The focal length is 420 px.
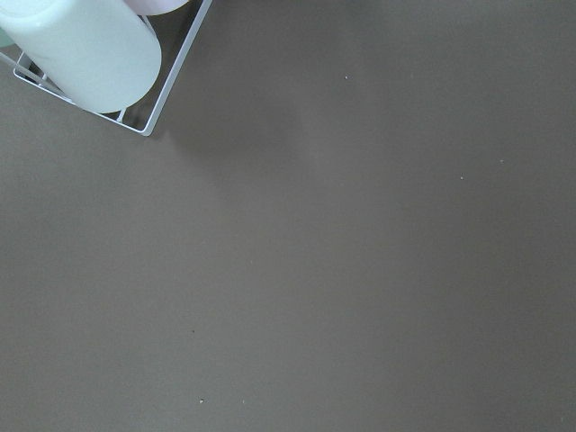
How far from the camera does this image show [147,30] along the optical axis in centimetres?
28.3

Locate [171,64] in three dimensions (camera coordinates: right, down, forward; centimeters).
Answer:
(-10.5, -13.8, 37.5)

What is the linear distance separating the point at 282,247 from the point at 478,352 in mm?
197

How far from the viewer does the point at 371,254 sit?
373 millimetres

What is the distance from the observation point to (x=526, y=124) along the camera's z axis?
37.7 cm

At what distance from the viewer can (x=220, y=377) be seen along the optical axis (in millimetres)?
369

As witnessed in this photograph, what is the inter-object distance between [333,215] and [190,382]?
7.64 inches

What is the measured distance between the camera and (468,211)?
0.374 m

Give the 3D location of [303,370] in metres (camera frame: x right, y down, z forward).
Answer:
(0.014, 0.134, 0.370)

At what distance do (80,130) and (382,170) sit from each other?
27.4cm

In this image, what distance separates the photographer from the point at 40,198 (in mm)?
374

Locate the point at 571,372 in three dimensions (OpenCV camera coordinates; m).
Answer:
(0.252, 0.137, 0.370)

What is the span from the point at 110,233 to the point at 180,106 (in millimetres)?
130

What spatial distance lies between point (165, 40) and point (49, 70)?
0.147 m

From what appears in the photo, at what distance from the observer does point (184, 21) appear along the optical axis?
0.375 m

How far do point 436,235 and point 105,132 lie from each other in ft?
1.016

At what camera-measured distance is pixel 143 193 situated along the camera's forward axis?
37.4 cm

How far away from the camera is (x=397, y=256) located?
0.373 metres
